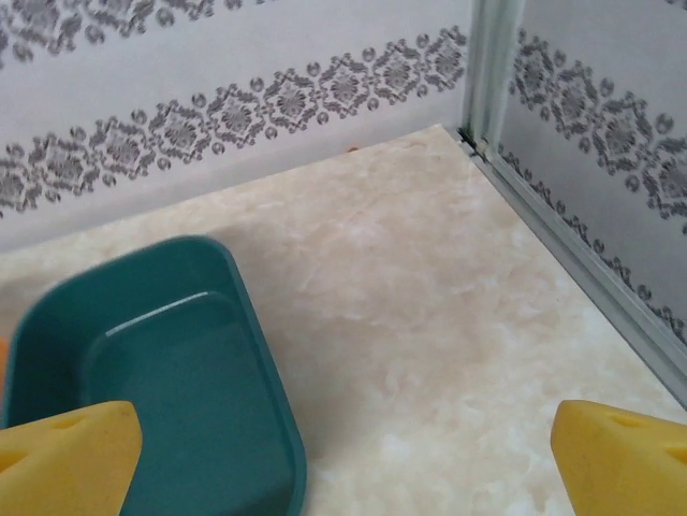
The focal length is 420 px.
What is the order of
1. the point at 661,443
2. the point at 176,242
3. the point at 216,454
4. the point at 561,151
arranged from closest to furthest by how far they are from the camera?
the point at 661,443 → the point at 216,454 → the point at 176,242 → the point at 561,151

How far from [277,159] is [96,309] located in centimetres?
24.8

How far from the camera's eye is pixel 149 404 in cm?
31.8

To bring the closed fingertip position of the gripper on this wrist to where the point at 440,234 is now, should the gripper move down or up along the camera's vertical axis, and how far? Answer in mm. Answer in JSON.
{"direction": "up", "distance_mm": 61}

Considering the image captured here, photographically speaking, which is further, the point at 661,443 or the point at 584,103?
the point at 584,103

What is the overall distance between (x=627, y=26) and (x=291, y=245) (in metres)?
0.319

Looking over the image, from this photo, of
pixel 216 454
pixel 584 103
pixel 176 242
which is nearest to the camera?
pixel 216 454

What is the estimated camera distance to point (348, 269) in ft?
1.258

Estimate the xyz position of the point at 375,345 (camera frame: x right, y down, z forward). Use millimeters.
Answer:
(25, 65, 331)

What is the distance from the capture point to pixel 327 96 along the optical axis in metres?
0.450

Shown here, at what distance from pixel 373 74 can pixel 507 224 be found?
21.1 cm

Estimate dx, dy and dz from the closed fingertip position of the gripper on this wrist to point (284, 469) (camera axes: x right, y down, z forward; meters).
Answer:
(-0.039, 0.100, 0.183)

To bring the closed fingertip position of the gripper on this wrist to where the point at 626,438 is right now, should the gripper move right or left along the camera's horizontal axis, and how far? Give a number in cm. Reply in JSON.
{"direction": "right", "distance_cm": 4.8}

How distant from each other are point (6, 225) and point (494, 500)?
51.8 centimetres

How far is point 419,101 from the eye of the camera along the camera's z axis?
488 mm

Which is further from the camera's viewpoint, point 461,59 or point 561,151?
point 461,59

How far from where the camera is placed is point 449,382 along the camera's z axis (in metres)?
0.305

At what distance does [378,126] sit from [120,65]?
269 mm

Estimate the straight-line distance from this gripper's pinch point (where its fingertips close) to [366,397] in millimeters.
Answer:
221

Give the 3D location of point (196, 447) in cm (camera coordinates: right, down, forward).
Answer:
(-10.3, 12.9, 29.3)

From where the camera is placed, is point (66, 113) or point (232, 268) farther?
point (66, 113)

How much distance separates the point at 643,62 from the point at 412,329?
0.846 ft

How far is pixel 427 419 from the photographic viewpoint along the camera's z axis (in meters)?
0.290

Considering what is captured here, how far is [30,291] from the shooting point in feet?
1.357

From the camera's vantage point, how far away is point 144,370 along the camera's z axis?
0.336 m

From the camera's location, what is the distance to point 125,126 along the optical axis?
1.338 ft

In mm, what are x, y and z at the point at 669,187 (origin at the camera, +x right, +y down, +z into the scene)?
(244, -56, 313)
